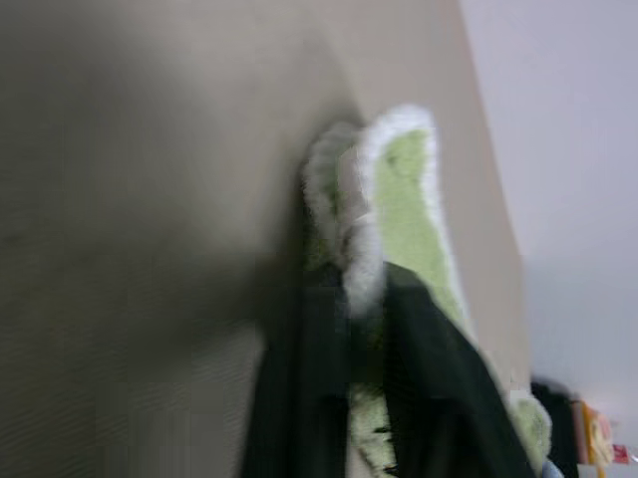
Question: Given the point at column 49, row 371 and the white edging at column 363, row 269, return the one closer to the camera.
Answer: The point at column 49, row 371.

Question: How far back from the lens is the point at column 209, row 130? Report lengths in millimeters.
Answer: 87 millimeters.

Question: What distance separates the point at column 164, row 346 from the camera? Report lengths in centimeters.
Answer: 7.4 centimeters.

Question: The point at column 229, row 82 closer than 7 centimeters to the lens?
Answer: No.

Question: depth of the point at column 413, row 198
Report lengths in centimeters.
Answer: 15.5 centimeters.

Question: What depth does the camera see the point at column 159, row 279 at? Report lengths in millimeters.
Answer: 74 millimeters.

